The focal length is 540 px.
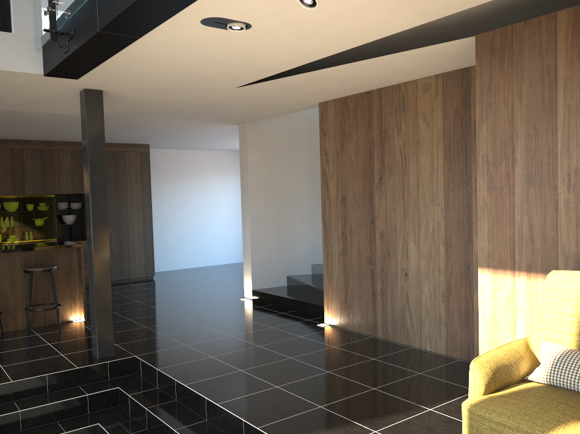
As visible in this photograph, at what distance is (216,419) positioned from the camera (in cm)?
416

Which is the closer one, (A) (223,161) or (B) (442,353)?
(B) (442,353)

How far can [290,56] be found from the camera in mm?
4315

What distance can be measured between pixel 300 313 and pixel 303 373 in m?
2.48

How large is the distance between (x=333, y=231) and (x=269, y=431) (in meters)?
3.13

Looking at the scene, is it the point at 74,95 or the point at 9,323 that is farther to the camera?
the point at 9,323

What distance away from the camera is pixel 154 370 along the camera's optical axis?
16.7 feet

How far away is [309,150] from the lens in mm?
8617

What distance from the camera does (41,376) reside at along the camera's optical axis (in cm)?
497

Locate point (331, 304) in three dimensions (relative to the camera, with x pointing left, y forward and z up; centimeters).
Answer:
(-50, 652, -106)

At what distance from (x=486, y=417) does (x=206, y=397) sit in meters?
2.38

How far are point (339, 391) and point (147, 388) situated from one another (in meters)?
1.89

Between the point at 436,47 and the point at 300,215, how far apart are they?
4.74 meters

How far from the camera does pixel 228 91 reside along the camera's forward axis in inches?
223

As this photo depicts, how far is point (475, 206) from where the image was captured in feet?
15.9

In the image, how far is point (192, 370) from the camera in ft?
16.4

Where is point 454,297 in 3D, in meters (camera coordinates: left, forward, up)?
(-1.55, 5.08, -0.76)

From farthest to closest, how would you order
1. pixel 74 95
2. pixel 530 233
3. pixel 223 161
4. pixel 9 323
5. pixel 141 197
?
1. pixel 223 161
2. pixel 141 197
3. pixel 9 323
4. pixel 74 95
5. pixel 530 233

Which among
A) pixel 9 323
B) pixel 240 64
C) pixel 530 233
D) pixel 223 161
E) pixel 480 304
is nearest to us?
pixel 530 233

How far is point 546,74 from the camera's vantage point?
3461 mm

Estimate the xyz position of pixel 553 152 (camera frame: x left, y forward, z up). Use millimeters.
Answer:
(-1682, 3449, 411)

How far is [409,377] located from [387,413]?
81cm

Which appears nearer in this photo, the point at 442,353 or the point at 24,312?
the point at 442,353
